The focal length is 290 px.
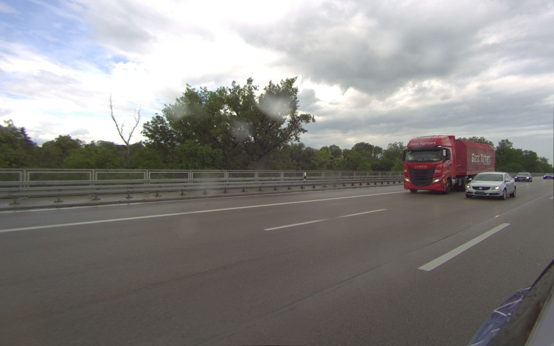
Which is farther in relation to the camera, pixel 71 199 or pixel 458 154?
pixel 458 154

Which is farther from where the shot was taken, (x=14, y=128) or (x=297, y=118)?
(x=14, y=128)

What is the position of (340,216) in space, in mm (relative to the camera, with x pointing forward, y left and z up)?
(9138, -2160, -1443)

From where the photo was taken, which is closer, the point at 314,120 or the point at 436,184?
the point at 436,184

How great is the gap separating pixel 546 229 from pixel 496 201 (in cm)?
727

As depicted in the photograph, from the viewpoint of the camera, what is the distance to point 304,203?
12786 millimetres

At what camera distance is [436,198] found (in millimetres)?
15354

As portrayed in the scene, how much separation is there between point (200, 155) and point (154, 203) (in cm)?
1625

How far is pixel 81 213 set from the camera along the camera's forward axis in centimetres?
950

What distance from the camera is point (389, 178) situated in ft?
97.2

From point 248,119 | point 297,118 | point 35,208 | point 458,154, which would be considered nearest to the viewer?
point 35,208

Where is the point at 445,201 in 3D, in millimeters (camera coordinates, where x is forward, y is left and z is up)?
(13513, -8103, -1470)

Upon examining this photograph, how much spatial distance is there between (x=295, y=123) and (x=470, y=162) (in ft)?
64.1

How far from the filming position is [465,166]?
841 inches

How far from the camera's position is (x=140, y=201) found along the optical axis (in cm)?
1299

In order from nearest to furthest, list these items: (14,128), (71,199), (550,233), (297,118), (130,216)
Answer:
(550,233)
(130,216)
(71,199)
(297,118)
(14,128)

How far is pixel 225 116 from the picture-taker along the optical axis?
37846mm

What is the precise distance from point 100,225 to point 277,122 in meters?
32.3

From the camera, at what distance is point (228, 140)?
39.0m

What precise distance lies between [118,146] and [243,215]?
29820 millimetres

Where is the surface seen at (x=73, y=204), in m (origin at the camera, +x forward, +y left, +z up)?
(11.47, 8.01, -1.34)

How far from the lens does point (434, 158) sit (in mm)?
18476

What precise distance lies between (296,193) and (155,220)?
35.6ft
